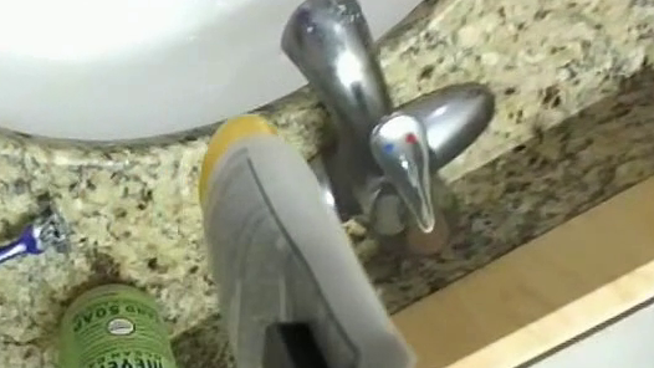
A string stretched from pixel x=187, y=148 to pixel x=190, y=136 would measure 9 millimeters.
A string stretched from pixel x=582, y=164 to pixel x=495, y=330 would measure 131 millimeters.
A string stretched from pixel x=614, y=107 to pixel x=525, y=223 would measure 103 millimeters.
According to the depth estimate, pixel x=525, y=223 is 567 millimeters from the camera.
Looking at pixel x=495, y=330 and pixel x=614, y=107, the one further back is pixel x=614, y=107.
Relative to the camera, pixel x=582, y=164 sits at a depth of 586 millimeters.
